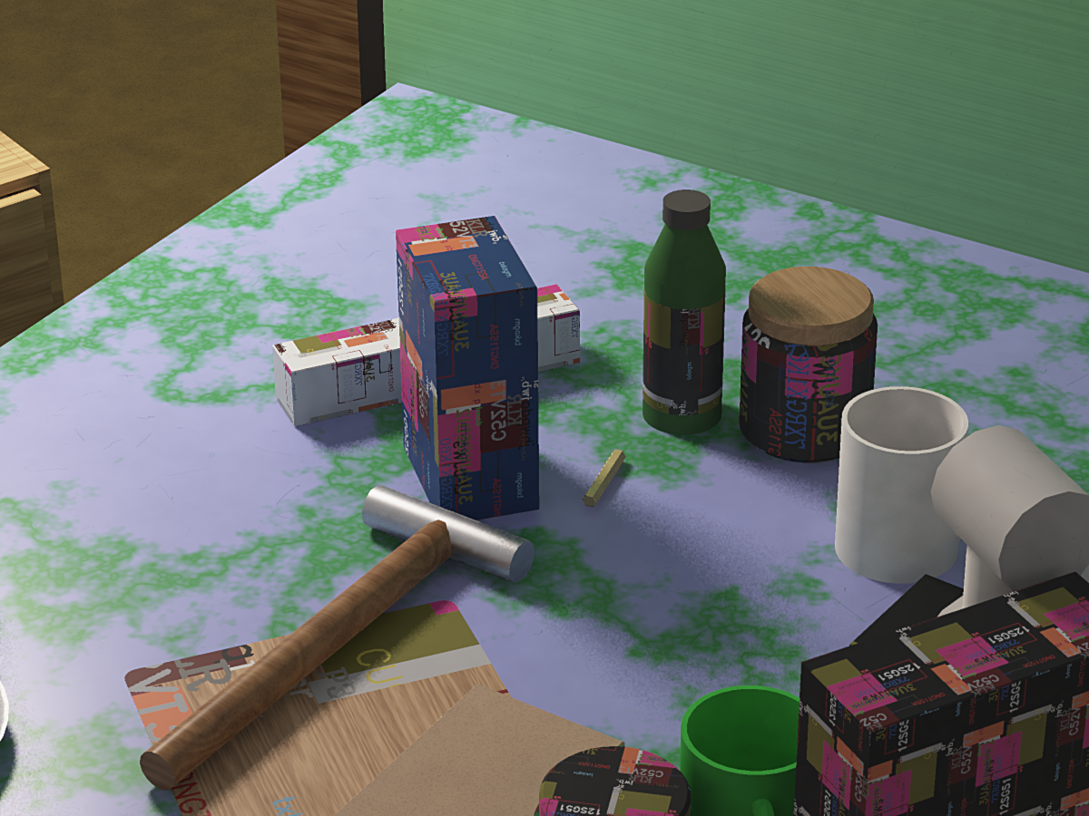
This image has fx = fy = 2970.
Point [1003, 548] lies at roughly 139 centimetres from the camera.
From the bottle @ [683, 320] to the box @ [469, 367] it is 17 centimetres.
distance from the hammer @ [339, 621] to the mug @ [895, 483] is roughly 34 centimetres
